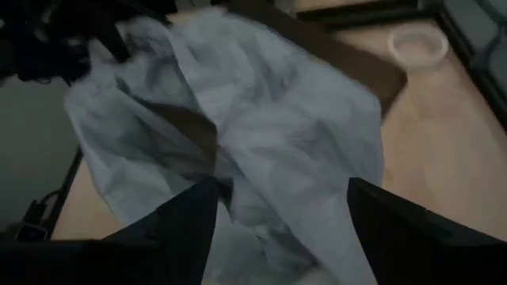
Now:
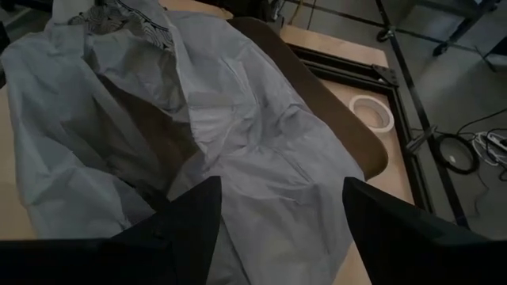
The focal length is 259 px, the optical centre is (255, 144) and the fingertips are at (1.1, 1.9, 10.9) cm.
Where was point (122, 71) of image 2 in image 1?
[148, 87]
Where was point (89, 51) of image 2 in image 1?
[120, 81]
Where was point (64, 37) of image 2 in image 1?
[100, 78]
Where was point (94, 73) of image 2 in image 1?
[129, 96]
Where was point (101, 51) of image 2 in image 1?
[128, 78]
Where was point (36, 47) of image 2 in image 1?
[84, 91]
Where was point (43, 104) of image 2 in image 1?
[98, 128]
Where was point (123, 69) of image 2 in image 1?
[149, 85]
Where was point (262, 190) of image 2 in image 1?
[270, 139]
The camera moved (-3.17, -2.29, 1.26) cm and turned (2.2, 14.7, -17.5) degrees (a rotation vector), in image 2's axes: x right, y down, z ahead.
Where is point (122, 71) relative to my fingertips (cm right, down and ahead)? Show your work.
In image 1: (148, 87)
Lens distortion: small
Without the rotation = (148, 87) rotated by (-2.2, -14.7, 17.5) degrees = (87, 45)
Shift in x = 87 − 122 = -35 px
Pixels from centre = 87 − 255 = -168 px
Depth = (focal length × move right − pixels from centre × move ahead) / shift = (259 × (-3.17) − (-168) × 1.26) / (-35) = (-821.03 − (-211.68)) / (-35) = -609.35 / (-35) = 17.4 cm
Right of the camera = (x − centre x) × depth / focal length = (122 − 255) × 17.4 / 259 = -8.9 cm
Down from the camera = (y − centre y) × depth / focal length = (71 − 144) × 17.4 / 259 = -4.9 cm
Offset = (right, down, depth) − fingertips = (-8.9, -4.9, 17.4) − (1.1, 1.9, 10.9) = (-10.0, -6.8, 6.5) cm
Would closing now pinch that exact spot? no
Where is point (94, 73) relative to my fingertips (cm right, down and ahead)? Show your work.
In image 1: (129, 96)
Lens distortion: small
Without the rotation = (129, 96) rotated by (-2.2, -14.7, 17.5) degrees = (60, 46)
Shift in x = 60 − 94 = -34 px
Pixels from centre = 60 − 255 = -195 px
Depth = (focal length × move right − pixels from centre × move ahead) / shift = (259 × (-3.17) − (-195) × 1.26) / (-34) = (-821.03 − (-245.7)) / (-34) = -575.33 / (-34) = 16.9 cm
Right of the camera = (x − centre x) × depth / focal length = (94 − 255) × 16.9 / 259 = -10.5 cm
Down from the camera = (y − centre y) × depth / focal length = (73 − 144) × 16.9 / 259 = -4.6 cm
Offset = (right, down, depth) − fingertips = (-10.5, -4.6, 16.9) − (1.1, 1.9, 10.9) = (-11.6, -6.5, 6.0) cm
Would closing now pinch that exact spot? no
